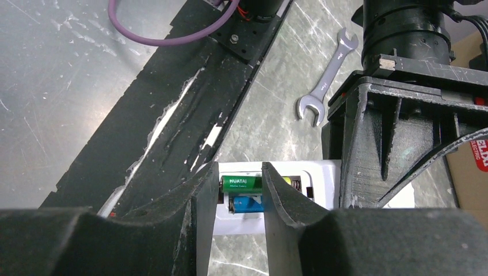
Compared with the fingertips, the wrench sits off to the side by 3.9 in right.
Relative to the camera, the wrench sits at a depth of 14.9 in.
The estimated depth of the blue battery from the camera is 5.7 in.
